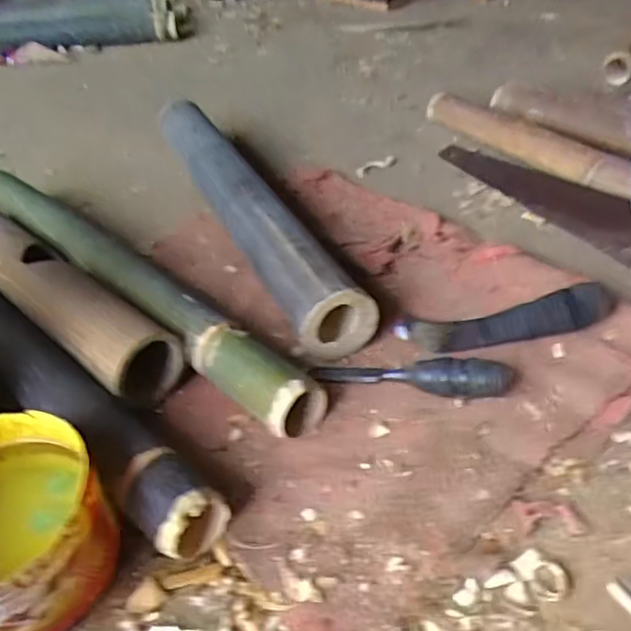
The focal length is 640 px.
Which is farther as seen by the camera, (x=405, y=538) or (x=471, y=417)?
(x=471, y=417)

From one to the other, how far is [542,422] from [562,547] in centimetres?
11.6

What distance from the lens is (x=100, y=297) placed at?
659mm

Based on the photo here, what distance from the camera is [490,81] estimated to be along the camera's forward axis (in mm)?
1366

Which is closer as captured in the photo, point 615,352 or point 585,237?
point 615,352

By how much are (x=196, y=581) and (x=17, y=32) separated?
157.4 centimetres

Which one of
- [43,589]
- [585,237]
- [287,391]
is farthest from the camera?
[585,237]

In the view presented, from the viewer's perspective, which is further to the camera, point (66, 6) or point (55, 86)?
point (66, 6)

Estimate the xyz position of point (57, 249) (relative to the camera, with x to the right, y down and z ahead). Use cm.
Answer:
(-30.8, -7.9, 77.1)

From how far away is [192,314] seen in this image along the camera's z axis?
65.7cm

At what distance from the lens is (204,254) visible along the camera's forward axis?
84.4cm

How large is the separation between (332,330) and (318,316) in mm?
45

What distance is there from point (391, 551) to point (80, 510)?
9.33 inches

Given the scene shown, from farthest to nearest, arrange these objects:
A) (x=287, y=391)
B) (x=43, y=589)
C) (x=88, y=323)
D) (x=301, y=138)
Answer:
(x=301, y=138)
(x=88, y=323)
(x=287, y=391)
(x=43, y=589)

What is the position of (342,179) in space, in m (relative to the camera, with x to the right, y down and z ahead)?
(0.040, -0.204, 0.965)

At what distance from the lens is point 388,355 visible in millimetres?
656

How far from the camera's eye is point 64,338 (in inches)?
25.46

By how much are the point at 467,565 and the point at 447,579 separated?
0.019m

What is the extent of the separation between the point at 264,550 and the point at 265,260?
1.033 feet

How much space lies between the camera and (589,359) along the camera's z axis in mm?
626

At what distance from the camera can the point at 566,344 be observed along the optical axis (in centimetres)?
64.4

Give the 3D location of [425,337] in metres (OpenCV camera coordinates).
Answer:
(0.115, 0.023, 0.673)

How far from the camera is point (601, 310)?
63.9 cm
